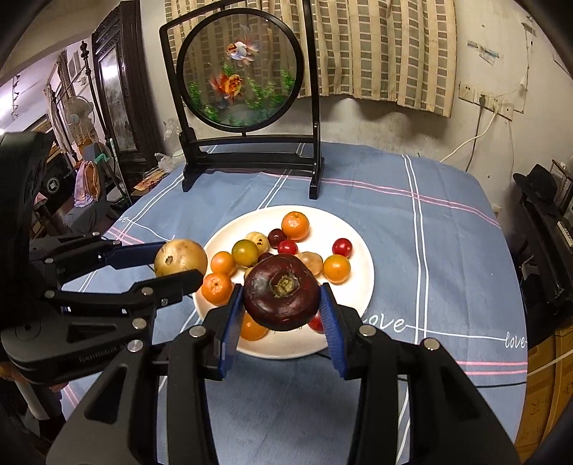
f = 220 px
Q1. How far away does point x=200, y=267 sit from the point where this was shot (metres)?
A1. Roughly 0.148 metres.

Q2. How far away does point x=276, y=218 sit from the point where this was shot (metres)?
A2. Roughly 0.381 metres.

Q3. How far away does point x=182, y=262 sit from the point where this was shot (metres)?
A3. Roughly 0.145 metres.

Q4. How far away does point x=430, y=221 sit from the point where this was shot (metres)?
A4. Roughly 0.344 metres.

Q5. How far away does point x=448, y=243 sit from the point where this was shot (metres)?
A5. Roughly 0.304 metres.

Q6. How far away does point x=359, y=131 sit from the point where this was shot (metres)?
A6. Roughly 0.958 metres.

